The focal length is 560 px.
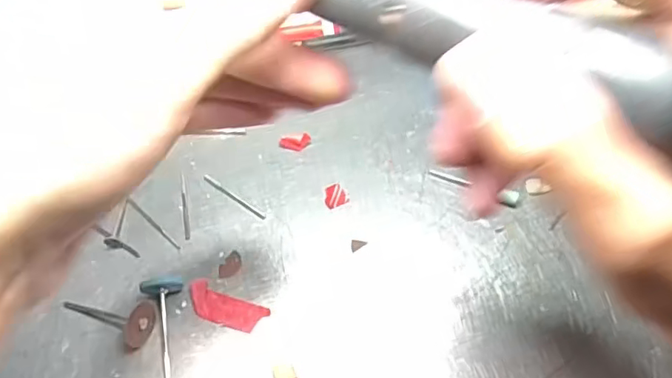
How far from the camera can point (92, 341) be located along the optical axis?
0.837 ft

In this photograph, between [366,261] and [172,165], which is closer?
[366,261]

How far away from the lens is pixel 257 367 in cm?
25.1

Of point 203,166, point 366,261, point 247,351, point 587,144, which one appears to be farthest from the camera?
point 203,166

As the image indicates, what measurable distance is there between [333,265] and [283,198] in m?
0.049

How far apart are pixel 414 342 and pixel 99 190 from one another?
6.73 inches

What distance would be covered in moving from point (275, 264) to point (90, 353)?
92mm

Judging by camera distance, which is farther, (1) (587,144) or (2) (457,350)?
(2) (457,350)

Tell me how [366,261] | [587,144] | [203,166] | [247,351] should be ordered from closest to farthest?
[587,144], [247,351], [366,261], [203,166]

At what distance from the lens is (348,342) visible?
260 millimetres

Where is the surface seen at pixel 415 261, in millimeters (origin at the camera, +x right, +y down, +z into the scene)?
(39, 36, 279)

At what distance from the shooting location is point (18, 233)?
0.127 meters

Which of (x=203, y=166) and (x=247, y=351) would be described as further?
(x=203, y=166)

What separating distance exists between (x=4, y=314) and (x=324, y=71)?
4.47 inches

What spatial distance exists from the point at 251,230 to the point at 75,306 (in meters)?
0.089

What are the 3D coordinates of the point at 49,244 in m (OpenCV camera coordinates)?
(-0.071, 0.014, 0.139)

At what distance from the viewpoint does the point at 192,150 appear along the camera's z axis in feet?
1.064

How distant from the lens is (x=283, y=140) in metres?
0.324

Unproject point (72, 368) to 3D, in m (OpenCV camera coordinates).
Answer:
(-0.117, 0.079, 0.249)

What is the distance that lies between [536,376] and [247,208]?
0.531ft

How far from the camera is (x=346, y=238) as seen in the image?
28.9cm

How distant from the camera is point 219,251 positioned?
284 millimetres

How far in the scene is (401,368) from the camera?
254 millimetres
